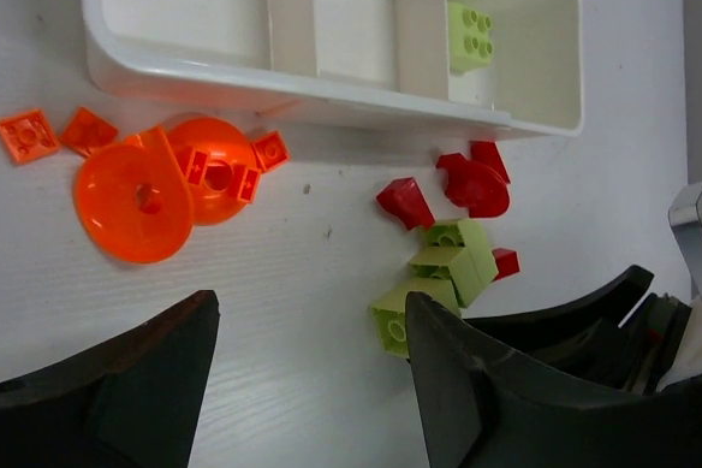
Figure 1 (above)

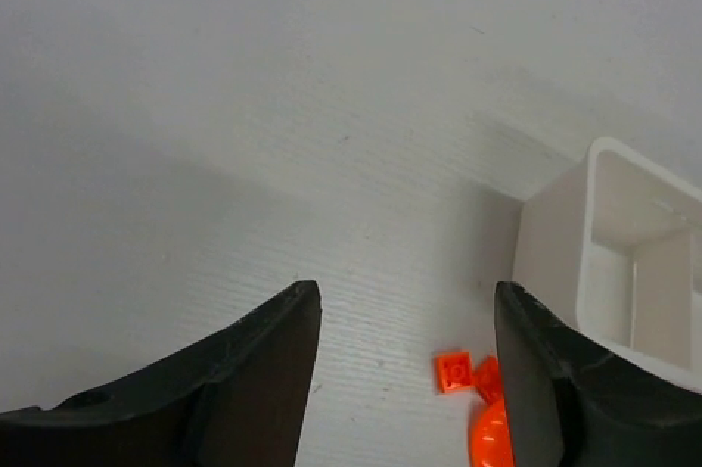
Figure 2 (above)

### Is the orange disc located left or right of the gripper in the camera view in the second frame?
right

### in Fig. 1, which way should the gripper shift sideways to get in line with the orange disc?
left

